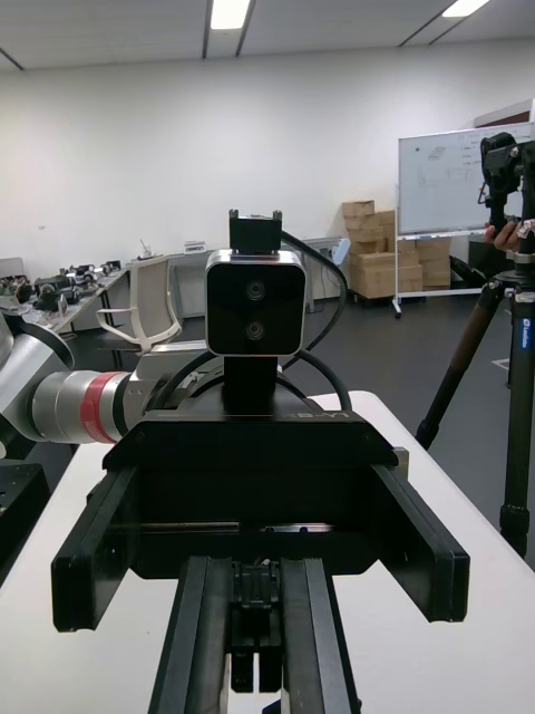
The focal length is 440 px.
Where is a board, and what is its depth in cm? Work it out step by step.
Pixel: (435, 182)
Opposite edges: (461, 131), (470, 228)
Size in pixels = √((470 - 461)² + (228 - 131)²) = 97 px
Real size ≈ 89.6 cm
Distance = focal length × real size / size in pixels = 440 × 89.6 / 97 = 406.4 cm
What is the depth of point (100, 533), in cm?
12.0
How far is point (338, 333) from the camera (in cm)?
424.0
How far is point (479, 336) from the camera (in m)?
1.003
